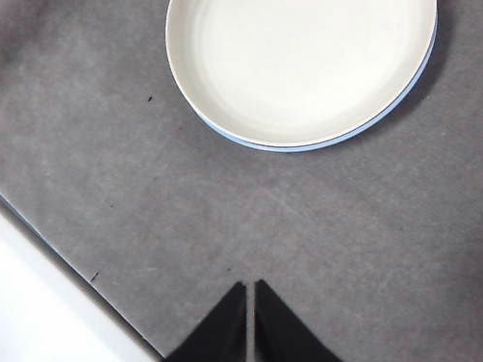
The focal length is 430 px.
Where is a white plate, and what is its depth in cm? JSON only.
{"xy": [303, 48], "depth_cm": 34.8}
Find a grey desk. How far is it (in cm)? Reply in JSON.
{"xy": [394, 251], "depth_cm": 29.8}
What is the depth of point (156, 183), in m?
0.362
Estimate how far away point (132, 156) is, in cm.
37.6
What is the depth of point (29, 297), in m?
0.368
